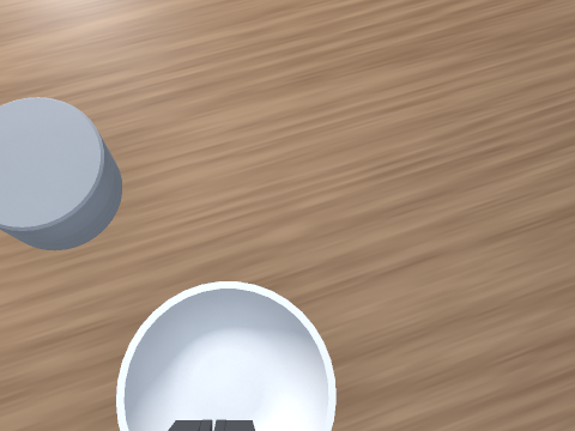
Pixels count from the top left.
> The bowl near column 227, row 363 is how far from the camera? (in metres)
0.210m
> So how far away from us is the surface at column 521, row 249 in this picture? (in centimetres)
24.8cm
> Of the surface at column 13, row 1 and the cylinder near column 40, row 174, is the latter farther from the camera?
nope
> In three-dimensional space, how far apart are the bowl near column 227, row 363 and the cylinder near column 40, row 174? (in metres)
0.113m
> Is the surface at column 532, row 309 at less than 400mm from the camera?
yep
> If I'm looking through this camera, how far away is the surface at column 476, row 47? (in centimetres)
27.9cm
